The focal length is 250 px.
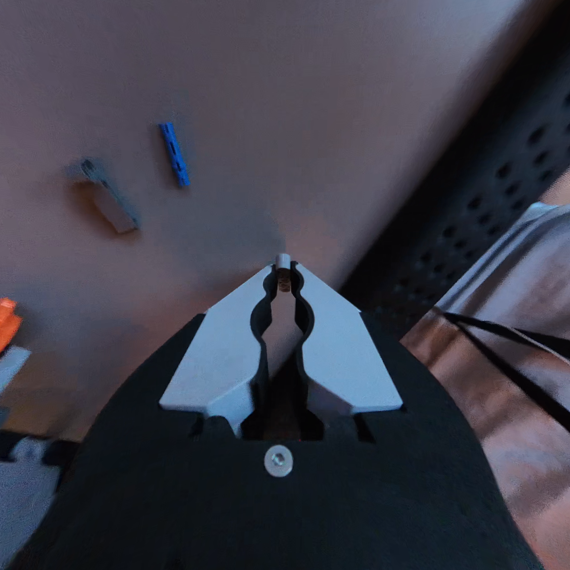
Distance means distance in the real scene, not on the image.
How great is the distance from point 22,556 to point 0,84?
12.7 cm

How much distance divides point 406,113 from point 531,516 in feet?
1.025

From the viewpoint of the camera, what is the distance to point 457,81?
133 millimetres

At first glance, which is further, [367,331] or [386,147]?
[386,147]

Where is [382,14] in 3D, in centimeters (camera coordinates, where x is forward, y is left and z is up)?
(10.6, -4.1, 11.4)

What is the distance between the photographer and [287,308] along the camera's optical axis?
0.187m

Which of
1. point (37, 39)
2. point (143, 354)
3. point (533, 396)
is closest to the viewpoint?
point (37, 39)

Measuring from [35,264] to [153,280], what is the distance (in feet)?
0.157

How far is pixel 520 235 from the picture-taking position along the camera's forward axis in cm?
26.8

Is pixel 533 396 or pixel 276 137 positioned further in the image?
pixel 533 396

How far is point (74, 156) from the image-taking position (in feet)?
0.321

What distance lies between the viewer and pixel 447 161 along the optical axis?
0.153 metres

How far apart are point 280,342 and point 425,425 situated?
155 millimetres

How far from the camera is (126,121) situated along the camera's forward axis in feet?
0.319

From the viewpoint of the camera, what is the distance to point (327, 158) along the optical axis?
0.435 feet

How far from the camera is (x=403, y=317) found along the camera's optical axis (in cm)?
21.3

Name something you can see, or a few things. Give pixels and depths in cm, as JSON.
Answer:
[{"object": "small grey peg", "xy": [283, 261], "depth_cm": 12.8}, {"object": "grey table", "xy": [310, 89], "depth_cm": 11.2}]

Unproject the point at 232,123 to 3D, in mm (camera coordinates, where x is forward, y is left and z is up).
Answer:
(109, 23, 70)
